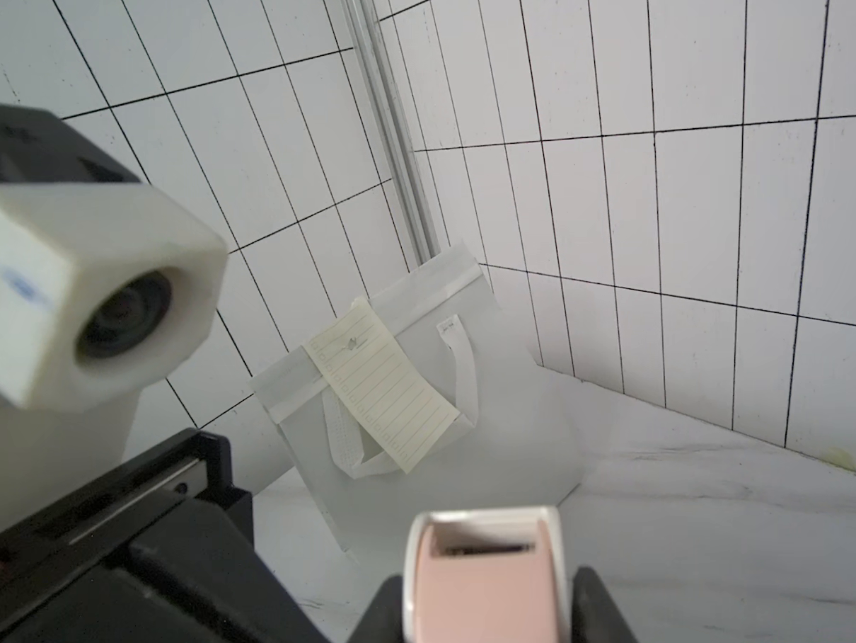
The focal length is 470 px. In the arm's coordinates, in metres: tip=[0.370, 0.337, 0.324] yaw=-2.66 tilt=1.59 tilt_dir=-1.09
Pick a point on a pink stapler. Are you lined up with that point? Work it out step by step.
Pink stapler: at (486, 608)
Where the gripper would land if lowered straight down: (489, 598)
Error right in the image ≈ 0.001 m
Error up in the image ≈ -0.011 m
Image right, in the arm's axes = (cos(yaw), sin(yaw)) = (cos(-2.66), sin(-2.66)) = (-0.886, -0.463)
Image up, in the arm's axes = (-sin(yaw), cos(yaw)) = (0.463, -0.886)
Move = error right × image right + error up × image up = 0.001 × (-0.886, -0.463) + (-0.011) × (0.463, -0.886) = (-0.006, 0.009) m
Target = tip + move = (0.370, 0.337) + (-0.006, 0.009) = (0.364, 0.346) m
Distance to move = √((-0.006)² + 0.009²) = 0.011 m
Lined up (within 0.02 m)? 0.011 < 0.02, so yes
